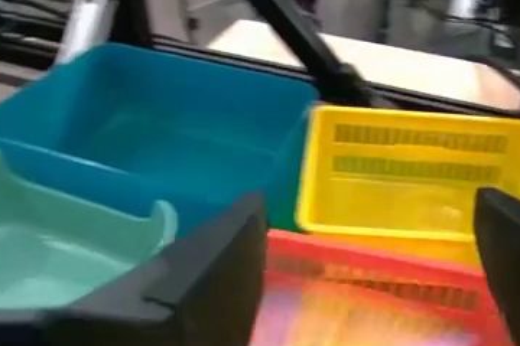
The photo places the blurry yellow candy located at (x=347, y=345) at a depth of 21.7 cm.
